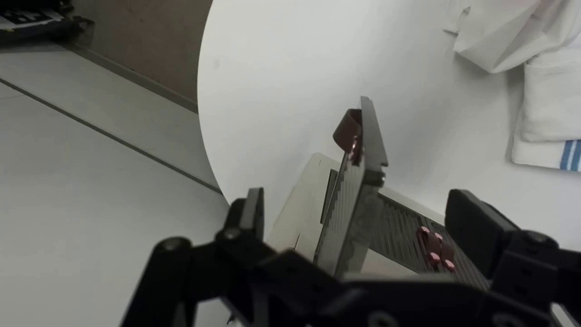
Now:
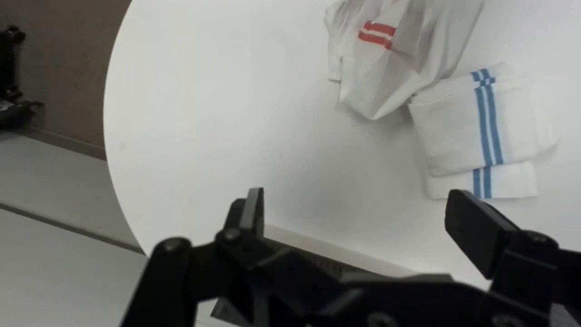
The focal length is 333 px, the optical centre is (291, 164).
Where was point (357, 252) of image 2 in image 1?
[424, 205]
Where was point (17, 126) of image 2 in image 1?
[65, 41]
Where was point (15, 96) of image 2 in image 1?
[66, 10]
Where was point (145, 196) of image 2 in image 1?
[228, 119]
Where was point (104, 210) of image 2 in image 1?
[155, 135]
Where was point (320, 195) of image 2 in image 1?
[403, 144]
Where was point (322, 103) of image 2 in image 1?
[430, 53]
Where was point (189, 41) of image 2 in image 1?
out of view
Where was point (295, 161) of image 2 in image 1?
[387, 108]
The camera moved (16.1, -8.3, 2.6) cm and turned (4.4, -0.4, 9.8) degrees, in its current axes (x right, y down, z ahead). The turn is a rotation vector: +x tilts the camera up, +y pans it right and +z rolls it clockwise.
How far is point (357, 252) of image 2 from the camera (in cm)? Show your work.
Match in image 1: (424, 205)
Lens distortion: small
Corrected for the turn = (424, 205) rotated by (-4.4, 0.4, -9.8) degrees = (435, 207)
Disparity in x = 435 - 357 = 78 px
Pixels from centre = 435 - 291 = 144 px
Depth = (focal length * move right - pixels from centre * move ahead) / disparity = (333 * 16.1 - 144 * 2.6) / 78 = (5361.3 - 374.4) / 78 = 4986.9 / 78 = 63.9 cm
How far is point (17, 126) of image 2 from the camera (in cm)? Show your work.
Match in image 1: (65, 41)
Lens distortion: small
Corrected for the turn = (65, 41) rotated by (-4.4, 0.4, -9.8) degrees = (58, 108)
Disparity in x = 58 - 17 = 41 px
Pixels from centre = 58 - 291 = -233 px
Depth = (focal length * move right - pixels from centre * move ahead) / disparity = (333 * 16.1 - (-233) * 2.6) / 41 = (5361.3 - (-605.8)) / 41 = 5967.1 / 41 = 145.5 cm
